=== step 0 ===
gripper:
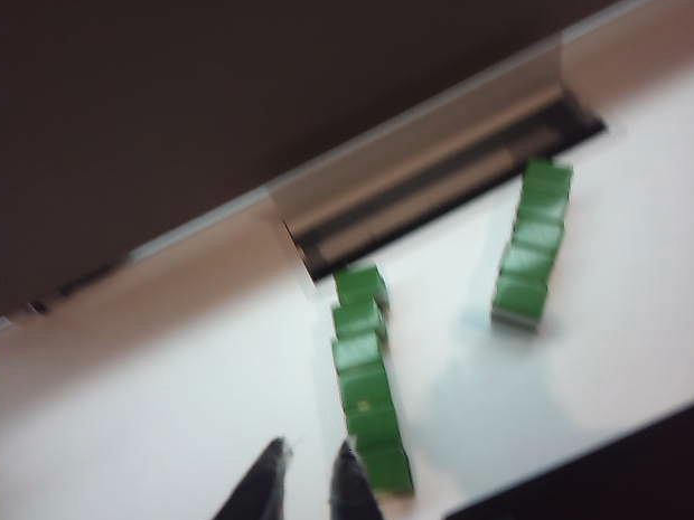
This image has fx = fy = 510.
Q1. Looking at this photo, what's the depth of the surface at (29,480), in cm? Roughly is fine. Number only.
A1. 51

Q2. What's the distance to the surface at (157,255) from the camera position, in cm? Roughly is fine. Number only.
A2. 61

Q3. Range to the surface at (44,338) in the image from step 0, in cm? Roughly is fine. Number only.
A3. 59

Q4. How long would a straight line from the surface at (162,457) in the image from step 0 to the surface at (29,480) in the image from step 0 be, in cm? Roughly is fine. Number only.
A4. 14

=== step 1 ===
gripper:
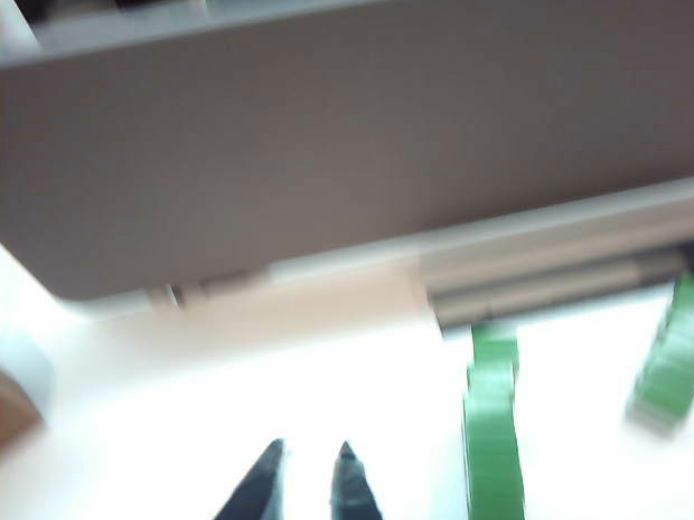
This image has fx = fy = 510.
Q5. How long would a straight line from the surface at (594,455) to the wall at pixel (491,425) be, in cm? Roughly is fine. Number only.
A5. 11

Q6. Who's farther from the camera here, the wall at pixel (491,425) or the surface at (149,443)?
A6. surface at (149,443)

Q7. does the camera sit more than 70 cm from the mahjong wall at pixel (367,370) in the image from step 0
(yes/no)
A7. No

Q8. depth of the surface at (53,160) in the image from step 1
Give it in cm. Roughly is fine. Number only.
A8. 43

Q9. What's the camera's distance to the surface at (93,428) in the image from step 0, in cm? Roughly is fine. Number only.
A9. 53

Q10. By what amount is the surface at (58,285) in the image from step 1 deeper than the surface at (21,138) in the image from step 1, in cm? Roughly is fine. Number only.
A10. 15

